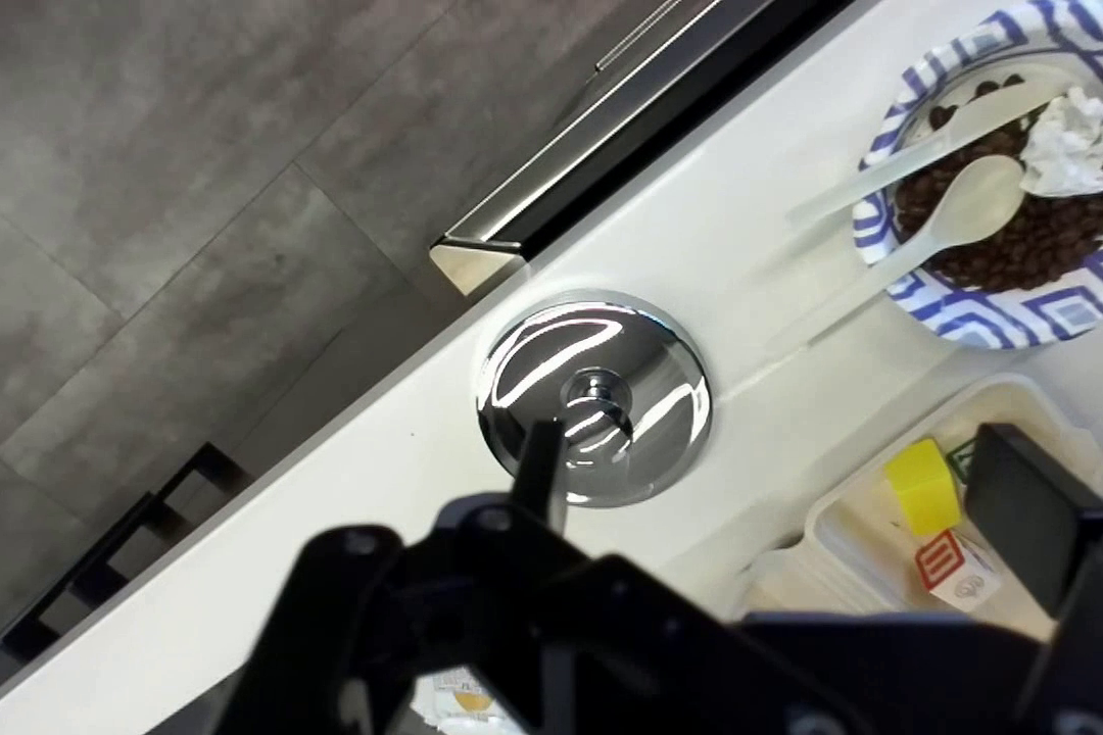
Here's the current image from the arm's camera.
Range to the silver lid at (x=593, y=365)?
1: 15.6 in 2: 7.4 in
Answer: 1
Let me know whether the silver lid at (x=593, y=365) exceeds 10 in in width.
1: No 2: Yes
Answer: 1
